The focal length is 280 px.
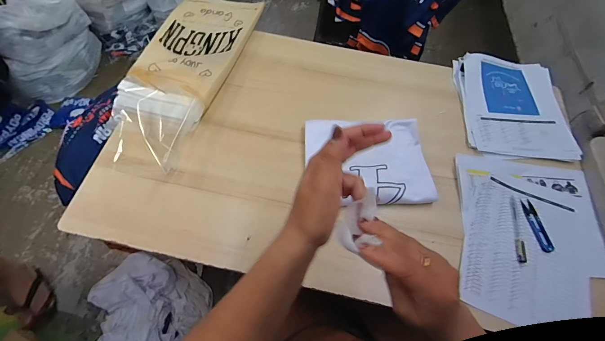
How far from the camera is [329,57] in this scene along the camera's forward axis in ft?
2.313

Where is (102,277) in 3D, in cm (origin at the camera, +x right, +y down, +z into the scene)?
(-74.4, 39.7, 105.7)

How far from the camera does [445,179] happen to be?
59.3 centimetres

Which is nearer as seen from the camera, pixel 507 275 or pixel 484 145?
pixel 507 275

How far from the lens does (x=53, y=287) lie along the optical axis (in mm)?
1024

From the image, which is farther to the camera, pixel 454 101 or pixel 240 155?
pixel 454 101

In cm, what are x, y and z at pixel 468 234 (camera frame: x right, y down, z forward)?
(31.4, 12.0, 53.8)

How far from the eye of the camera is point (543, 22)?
185.4cm

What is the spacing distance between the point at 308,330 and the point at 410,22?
3.357 ft

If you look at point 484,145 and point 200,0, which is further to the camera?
point 200,0

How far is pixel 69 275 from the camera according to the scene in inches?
41.50

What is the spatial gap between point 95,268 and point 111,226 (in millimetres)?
754

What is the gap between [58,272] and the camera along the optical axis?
106.6cm

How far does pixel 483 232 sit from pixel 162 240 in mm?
598

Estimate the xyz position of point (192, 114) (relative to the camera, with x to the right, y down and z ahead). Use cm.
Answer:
(-23.0, -11.6, 59.4)

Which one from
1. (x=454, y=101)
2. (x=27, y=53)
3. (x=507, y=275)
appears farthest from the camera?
(x=27, y=53)

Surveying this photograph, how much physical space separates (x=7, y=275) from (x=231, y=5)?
1.116 m

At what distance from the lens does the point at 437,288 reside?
0.238 meters

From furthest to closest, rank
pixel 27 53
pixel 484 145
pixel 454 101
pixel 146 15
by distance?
1. pixel 146 15
2. pixel 27 53
3. pixel 454 101
4. pixel 484 145

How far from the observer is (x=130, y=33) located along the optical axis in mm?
1701

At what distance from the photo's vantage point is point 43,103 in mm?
1429

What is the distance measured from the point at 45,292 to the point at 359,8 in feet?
5.023

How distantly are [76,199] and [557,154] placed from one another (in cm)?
98.9
